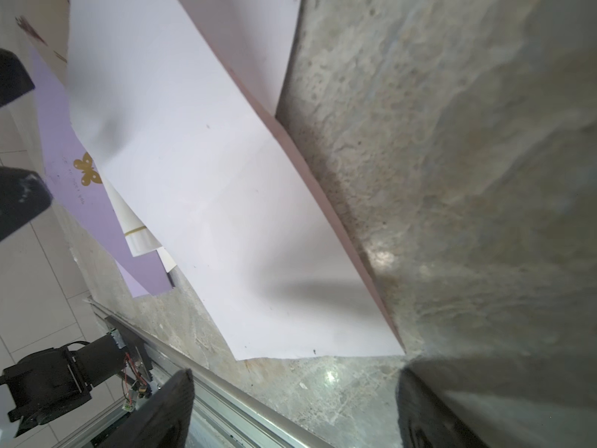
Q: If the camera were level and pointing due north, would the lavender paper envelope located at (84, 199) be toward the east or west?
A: west
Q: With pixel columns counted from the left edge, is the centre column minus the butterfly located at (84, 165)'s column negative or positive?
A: positive
